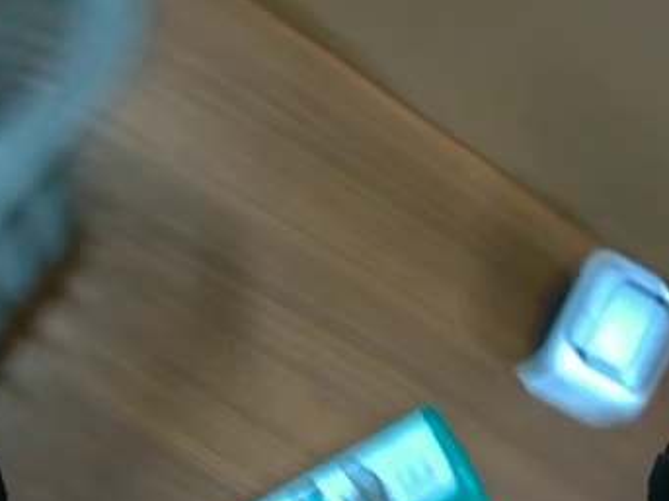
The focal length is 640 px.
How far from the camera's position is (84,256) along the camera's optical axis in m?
0.502

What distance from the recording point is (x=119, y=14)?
279mm

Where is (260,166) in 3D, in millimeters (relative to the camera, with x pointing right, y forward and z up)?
(-66, 567, 75)

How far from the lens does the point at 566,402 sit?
569 mm

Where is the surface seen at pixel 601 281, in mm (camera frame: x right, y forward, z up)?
(225, 533, -26)

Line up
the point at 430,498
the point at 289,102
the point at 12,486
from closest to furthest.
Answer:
the point at 12,486
the point at 430,498
the point at 289,102

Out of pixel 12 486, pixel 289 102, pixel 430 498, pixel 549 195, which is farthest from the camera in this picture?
pixel 549 195

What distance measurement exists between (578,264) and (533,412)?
6.25 inches

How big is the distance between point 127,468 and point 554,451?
36.5 cm

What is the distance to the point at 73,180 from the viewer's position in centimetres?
51.7

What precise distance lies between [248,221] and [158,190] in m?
0.080

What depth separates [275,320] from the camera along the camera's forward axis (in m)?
0.530

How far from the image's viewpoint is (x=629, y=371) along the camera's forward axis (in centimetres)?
53.3

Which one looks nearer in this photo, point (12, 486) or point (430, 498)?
point (12, 486)

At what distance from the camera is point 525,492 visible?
546 millimetres

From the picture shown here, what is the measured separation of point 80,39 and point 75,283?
0.268 meters

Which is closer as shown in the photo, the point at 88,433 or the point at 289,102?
the point at 88,433

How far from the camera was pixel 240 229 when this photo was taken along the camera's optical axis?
545 millimetres

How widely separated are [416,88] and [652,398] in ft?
1.235

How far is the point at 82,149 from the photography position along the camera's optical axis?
52.7cm

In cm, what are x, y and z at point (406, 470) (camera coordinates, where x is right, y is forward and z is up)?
(5.8, 50.6, -17.7)

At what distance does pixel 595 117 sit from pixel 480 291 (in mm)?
181

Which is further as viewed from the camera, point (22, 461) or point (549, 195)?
point (549, 195)
